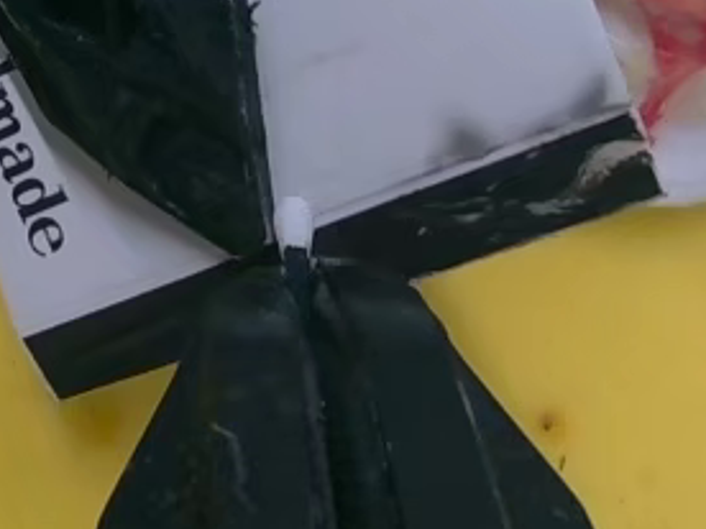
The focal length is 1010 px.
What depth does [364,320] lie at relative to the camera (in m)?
0.084

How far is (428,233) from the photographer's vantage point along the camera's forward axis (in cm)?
11.8

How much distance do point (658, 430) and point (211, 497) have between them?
0.471 feet

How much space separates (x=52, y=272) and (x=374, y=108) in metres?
0.047

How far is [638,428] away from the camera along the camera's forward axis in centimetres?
19.0

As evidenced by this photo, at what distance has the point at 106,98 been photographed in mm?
111

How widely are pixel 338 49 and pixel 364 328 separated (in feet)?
0.139

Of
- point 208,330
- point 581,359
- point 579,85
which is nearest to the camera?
point 208,330

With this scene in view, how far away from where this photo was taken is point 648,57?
187mm

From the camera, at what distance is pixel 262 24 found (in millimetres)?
113

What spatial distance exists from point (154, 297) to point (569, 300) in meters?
0.098

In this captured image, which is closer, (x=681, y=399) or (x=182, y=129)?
(x=182, y=129)

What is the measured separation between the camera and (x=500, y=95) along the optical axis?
11.2 cm

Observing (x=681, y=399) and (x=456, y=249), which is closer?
(x=456, y=249)

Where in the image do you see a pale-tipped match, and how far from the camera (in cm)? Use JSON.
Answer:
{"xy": [295, 215], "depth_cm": 11.4}

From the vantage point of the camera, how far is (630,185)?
0.115 m

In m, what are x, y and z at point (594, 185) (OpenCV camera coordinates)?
(0.026, -0.009, 0.115)

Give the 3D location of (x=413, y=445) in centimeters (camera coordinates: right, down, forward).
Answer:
(0.4, 1.2, 7.1)
